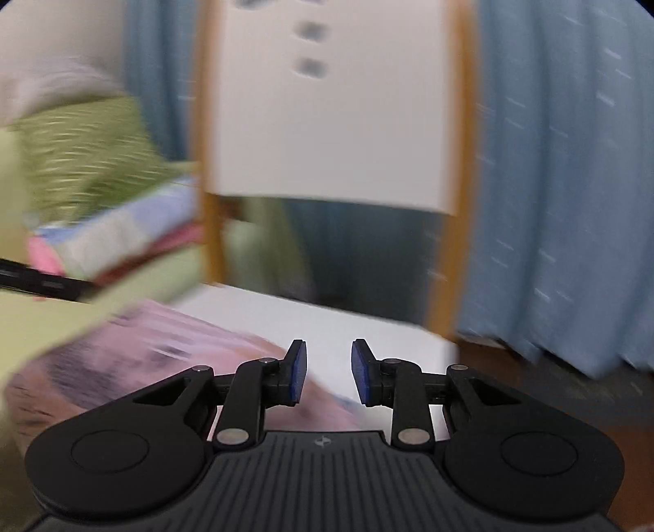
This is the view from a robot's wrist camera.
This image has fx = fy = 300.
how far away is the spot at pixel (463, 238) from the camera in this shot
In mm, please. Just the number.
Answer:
271
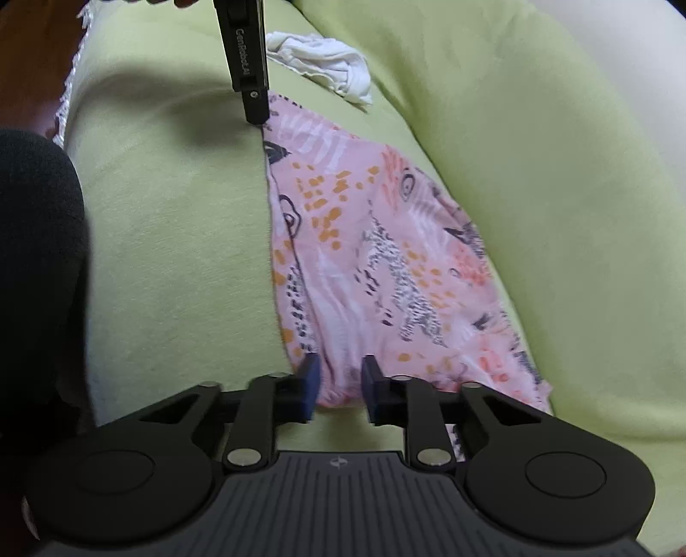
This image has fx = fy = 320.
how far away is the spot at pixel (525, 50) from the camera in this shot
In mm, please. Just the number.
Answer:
391
